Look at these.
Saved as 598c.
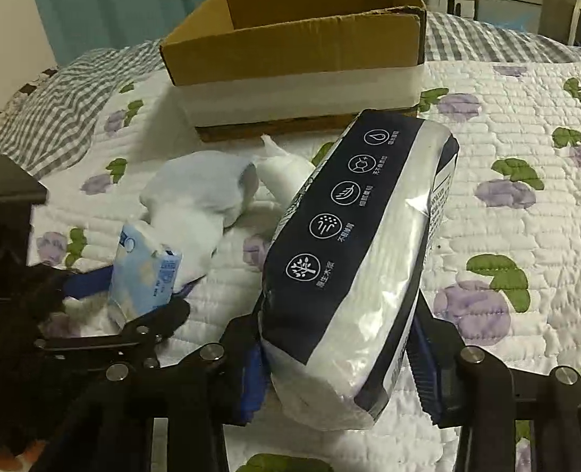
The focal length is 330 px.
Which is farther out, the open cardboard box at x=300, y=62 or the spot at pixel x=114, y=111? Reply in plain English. Of the open cardboard box at x=300, y=62 and the spot at pixel x=114, y=111, the one farther from the camera is the spot at pixel x=114, y=111.
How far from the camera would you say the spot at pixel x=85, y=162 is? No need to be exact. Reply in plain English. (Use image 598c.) The distance between the lens and the spot at pixel x=85, y=162 is 36 centimetres.
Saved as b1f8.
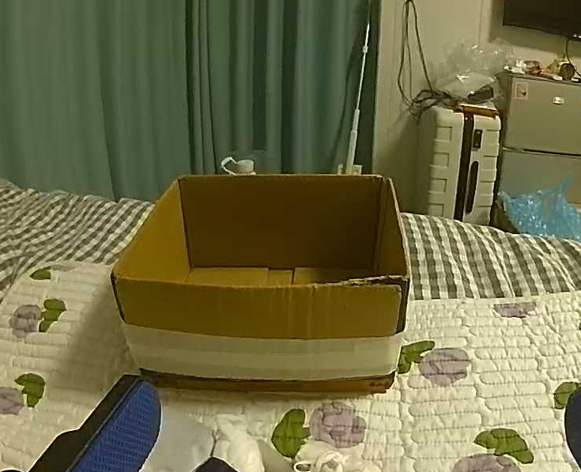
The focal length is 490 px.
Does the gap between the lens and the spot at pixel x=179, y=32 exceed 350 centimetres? no
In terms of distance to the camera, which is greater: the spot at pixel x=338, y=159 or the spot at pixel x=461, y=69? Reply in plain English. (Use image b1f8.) Comparing how far the spot at pixel x=338, y=159 and the spot at pixel x=461, y=69 are from the camera, the farther is the spot at pixel x=338, y=159.
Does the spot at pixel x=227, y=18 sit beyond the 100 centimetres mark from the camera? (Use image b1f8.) yes
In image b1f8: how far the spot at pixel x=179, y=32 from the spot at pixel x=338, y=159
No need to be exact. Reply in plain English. A straight line from the spot at pixel x=179, y=32 to the spot at pixel x=338, y=159 would be 98 centimetres long.
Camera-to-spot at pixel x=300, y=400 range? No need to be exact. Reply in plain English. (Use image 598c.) The distance from the camera to the spot at pixel x=300, y=400 is 9 centimetres.
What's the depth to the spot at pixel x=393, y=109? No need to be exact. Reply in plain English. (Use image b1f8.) The distance from the camera to the spot at pixel x=393, y=109 comes out to 215 centimetres.
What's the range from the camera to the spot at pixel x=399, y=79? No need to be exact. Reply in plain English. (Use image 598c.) The spot at pixel x=399, y=79 appears at a camera distance of 23 centimetres.
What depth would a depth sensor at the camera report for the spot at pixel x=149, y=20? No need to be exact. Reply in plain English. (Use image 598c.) The distance from the camera to the spot at pixel x=149, y=20 comes out to 108 centimetres.
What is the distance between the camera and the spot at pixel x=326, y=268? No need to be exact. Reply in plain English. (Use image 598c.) The camera sees the spot at pixel x=326, y=268 at a depth of 9 centimetres.
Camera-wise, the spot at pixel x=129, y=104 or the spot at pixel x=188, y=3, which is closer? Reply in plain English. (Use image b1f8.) Of the spot at pixel x=129, y=104 and the spot at pixel x=188, y=3, the camera is closer to the spot at pixel x=129, y=104.
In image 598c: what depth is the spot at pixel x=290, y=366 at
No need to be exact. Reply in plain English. The image puts the spot at pixel x=290, y=366 at a depth of 8 centimetres.
